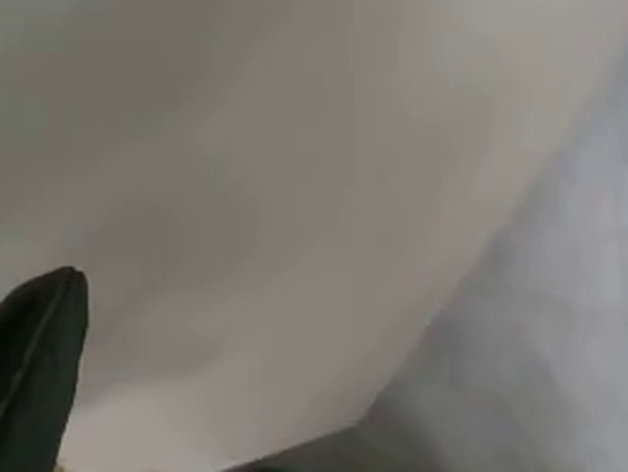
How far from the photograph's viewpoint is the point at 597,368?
0.671 metres

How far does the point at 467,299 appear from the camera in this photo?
27.67 inches

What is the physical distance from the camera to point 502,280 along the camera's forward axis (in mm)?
695

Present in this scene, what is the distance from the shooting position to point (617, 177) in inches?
26.33

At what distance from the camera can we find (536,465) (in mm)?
677

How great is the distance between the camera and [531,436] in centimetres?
68.0

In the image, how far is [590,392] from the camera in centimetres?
67.1

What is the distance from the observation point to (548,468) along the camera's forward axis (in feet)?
2.212

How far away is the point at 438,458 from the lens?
2.278 ft
